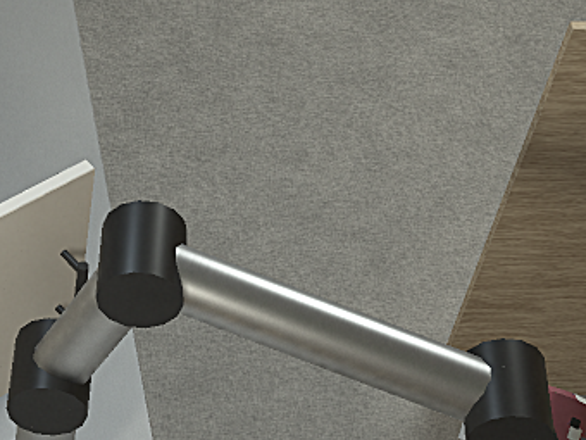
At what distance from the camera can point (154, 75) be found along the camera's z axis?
2.942 metres

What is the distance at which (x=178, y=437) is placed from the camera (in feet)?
7.990

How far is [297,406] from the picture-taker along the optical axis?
251.0cm

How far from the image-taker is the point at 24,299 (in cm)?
159.6

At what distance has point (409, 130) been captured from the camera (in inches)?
116.29

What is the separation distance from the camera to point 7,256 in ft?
4.998

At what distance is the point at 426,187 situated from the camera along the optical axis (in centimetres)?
286.6

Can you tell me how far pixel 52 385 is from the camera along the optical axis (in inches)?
56.53

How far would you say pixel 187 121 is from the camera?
287.7 centimetres
